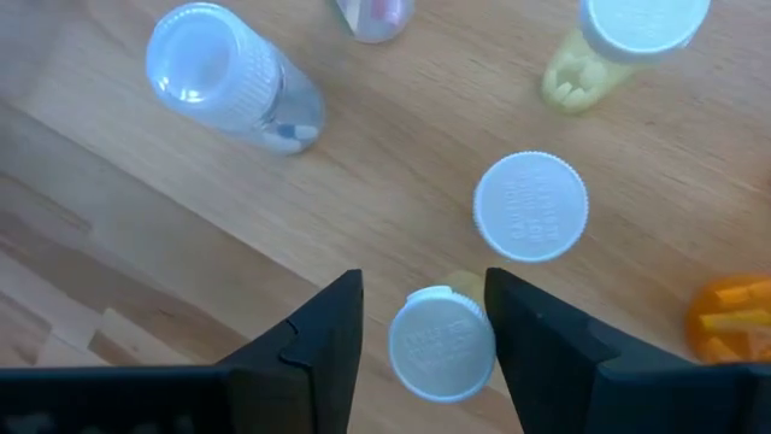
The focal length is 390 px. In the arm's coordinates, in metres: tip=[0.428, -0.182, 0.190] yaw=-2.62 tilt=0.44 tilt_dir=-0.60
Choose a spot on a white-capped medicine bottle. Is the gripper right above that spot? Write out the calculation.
White-capped medicine bottle: at (630, 31)
Spot straight below the gripper: (431, 284)
Offset right in the picture ≈ 0.048 m
Offset up in the picture ≈ 0.062 m
Picture right, in the arm's axes = (cos(yaw), sin(yaw)) = (cos(-2.62), sin(-2.62)) = (-0.867, -0.498)
Picture up, in the arm's axes = (-sin(yaw), cos(yaw)) = (0.498, -0.867)
Move = offset right × picture right + offset up × picture up = 0.048 × (-0.867, -0.498) + 0.062 × (0.498, -0.867) = (-0.011, -0.078) m
New position = tip + move = (0.428, -0.182) + (-0.011, -0.078) = (0.417, -0.260) m
Length of the move = √((-0.011)² + (-0.078)²) = 0.079 m
Lined up (within 0.02 m)? 0.079 ≥ 0.02, so no
